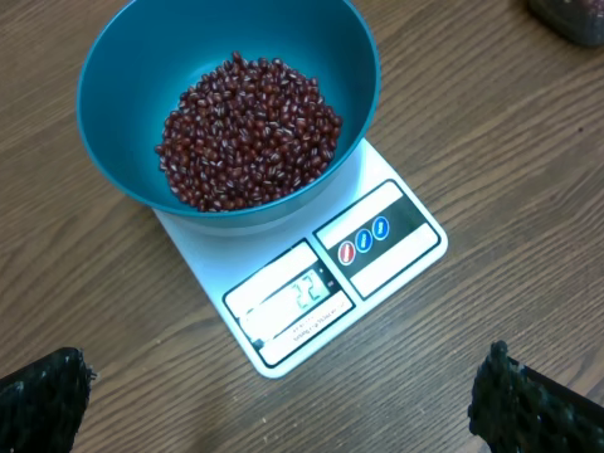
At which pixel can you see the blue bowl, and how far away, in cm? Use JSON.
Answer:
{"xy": [116, 139], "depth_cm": 23.9}

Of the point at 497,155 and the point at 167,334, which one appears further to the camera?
the point at 497,155

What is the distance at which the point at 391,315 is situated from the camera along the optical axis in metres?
0.273

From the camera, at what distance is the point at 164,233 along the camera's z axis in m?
0.300

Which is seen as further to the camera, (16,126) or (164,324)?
(16,126)

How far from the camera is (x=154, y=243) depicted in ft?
0.977

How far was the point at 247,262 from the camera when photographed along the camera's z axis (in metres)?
0.267

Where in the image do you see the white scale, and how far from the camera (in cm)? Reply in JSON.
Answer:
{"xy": [379, 239], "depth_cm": 27.2}

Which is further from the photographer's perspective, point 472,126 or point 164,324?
point 472,126

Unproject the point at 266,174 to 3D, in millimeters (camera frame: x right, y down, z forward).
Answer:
(-22, -32, 254)

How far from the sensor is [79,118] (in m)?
0.213

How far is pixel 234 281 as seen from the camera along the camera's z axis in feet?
0.867

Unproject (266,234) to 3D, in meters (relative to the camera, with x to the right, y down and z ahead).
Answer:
(-0.024, 0.006, 0.272)

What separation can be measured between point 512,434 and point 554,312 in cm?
22.3

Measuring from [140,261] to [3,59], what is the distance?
25.3 cm

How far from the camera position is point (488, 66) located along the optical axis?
33.7 centimetres

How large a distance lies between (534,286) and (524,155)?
9.9 cm

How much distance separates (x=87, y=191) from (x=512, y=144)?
0.330 meters

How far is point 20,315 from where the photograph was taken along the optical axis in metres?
0.284
